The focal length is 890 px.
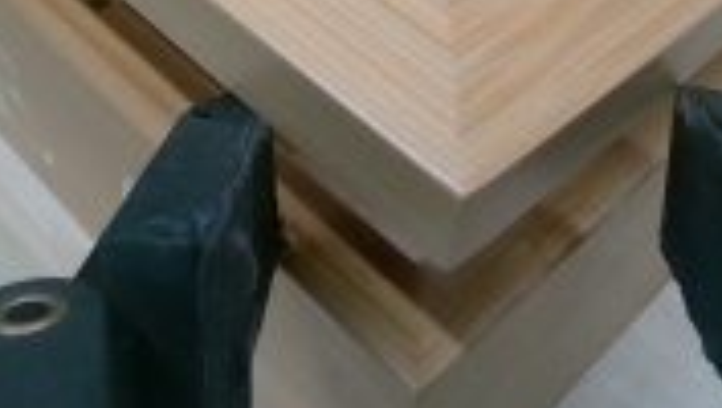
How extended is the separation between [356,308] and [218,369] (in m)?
0.02

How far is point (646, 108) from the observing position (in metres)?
0.09

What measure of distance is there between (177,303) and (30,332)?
0.01m

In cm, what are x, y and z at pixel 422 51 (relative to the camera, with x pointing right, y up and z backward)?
(0.6, 1.4, -8.2)

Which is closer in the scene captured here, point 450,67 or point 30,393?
point 30,393

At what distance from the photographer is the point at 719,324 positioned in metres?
0.08

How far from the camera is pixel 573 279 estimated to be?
0.11 metres

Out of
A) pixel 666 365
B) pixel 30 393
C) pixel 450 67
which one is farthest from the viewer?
pixel 666 365

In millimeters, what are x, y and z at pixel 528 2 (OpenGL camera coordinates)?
(17, 20, -87)

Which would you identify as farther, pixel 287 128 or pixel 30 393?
pixel 287 128

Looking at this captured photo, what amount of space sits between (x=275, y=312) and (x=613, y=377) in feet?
0.33

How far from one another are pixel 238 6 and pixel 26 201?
14.2cm

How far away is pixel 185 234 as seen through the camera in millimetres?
69

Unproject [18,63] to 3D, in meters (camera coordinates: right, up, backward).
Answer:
(-0.062, 0.026, -0.162)

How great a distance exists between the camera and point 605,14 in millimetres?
87

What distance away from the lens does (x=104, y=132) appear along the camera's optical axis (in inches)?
5.24

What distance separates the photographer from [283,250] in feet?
0.32

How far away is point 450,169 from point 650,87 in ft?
0.09

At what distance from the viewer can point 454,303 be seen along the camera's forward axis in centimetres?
9.3

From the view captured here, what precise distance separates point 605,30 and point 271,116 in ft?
0.11

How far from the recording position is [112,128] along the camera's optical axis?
12.8 centimetres

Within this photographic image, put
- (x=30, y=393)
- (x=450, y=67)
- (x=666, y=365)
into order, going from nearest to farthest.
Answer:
(x=30, y=393)
(x=450, y=67)
(x=666, y=365)
